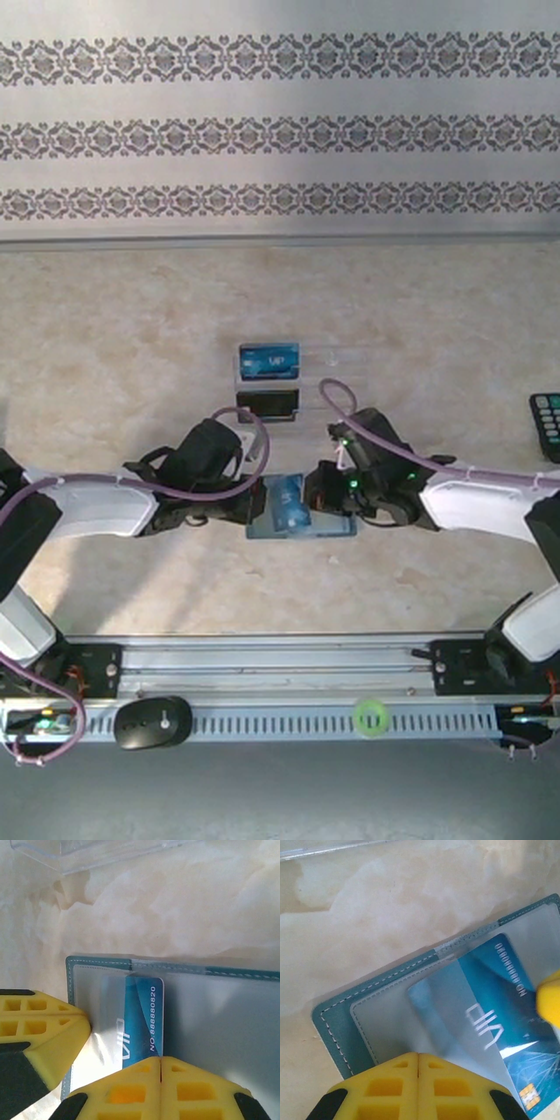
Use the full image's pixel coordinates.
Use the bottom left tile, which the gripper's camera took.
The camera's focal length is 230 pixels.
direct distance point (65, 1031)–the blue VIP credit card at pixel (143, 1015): 4.7cm
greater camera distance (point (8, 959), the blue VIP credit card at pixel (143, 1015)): Point (8, 959)
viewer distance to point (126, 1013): 10.9cm
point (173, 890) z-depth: 10.3cm
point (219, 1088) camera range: 6.4cm
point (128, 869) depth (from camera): 11.9cm
